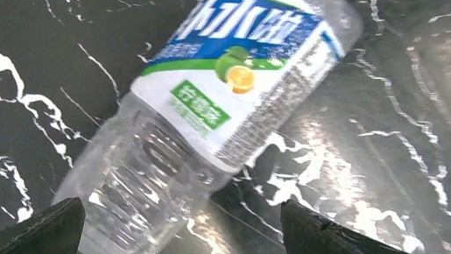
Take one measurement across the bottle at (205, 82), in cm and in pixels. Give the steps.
Physical size ≈ 5.9 cm
Opposite edges: (163, 50), (271, 132)
Size in pixels = √((271 − 163)² + (132 − 50)²) = 136 px
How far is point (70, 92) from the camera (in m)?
0.218
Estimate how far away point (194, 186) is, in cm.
15.9
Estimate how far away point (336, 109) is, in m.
0.197
